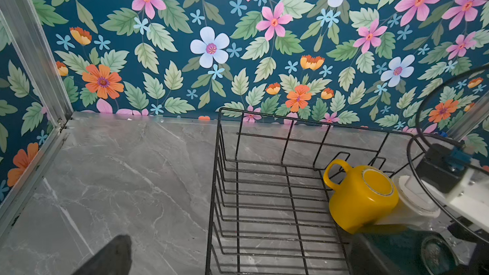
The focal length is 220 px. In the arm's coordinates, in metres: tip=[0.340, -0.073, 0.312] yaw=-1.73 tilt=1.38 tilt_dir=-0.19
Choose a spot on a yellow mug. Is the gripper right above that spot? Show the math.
Yellow mug: pixel (364, 199)
Going straight down, the gripper lands: below the image
Error right in the image: about 0.236 m
Error up in the image: about 0.164 m
Image right, in the arm's axes = (cos(yaw), sin(yaw)) = (cos(-1.73), sin(-1.73)) = (-0.159, -0.987)
Image up, in the arm's axes = (-sin(yaw), cos(yaw)) = (0.987, -0.159)
Move = error right * image right + error up * image up = 0.236 * (-0.159, -0.987) + 0.164 * (0.987, -0.159) = (0.124, -0.259) m
New position = tip + move = (0.340, -0.073) + (0.124, -0.259) = (0.464, -0.332) m
Length of the move = sqrt(0.124^2 + (-0.259)^2) = 0.287 m
Lined up (within 0.02 m)? 0.287 >= 0.02, so no
